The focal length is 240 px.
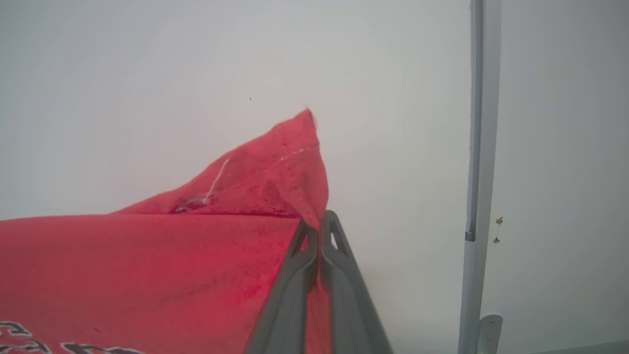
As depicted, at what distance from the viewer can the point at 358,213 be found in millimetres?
328

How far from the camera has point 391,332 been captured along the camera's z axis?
0.40 meters

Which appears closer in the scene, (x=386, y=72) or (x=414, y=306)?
(x=386, y=72)

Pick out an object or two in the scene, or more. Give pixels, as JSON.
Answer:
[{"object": "grey vertical pole", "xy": [479, 148]}, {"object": "garment", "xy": [148, 275]}]

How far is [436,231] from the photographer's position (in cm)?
34.6

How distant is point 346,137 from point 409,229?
0.16 meters

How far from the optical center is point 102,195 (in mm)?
312

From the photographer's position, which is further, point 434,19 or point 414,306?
point 414,306

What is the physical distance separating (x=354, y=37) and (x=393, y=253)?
0.955ft

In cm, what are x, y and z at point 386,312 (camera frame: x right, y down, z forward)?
(11.7, 21.7, 38.7)

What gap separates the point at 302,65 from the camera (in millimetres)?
295

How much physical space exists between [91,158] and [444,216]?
0.52m

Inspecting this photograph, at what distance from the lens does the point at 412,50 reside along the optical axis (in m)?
0.29

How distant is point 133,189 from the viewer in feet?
1.02

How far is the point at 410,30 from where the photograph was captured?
0.29 metres

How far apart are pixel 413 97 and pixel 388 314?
0.33 metres

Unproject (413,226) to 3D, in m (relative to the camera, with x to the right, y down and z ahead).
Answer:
(0.139, 0.068, 0.337)
